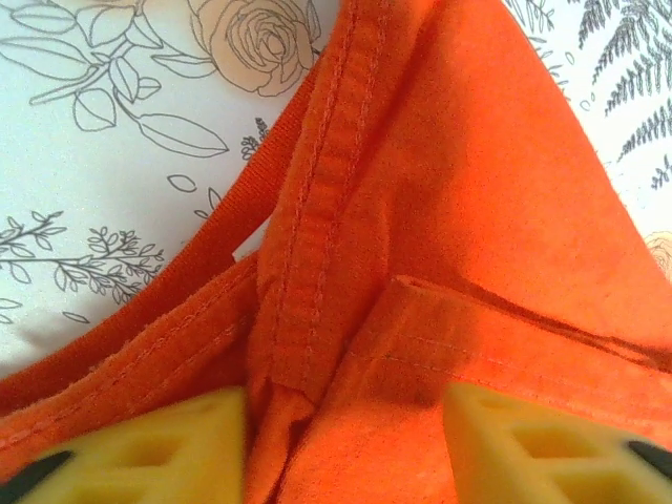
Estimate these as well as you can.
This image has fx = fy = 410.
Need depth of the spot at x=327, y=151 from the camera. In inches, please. Roughly 3.5 in.
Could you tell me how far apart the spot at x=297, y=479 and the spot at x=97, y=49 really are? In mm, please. Roughly 105 mm.
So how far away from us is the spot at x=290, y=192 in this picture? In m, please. Roughly 0.088 m.
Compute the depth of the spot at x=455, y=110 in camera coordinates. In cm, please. Roughly 9.9 cm.
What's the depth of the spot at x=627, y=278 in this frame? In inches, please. Roughly 5.4 in.
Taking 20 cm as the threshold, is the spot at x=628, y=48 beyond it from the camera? No.
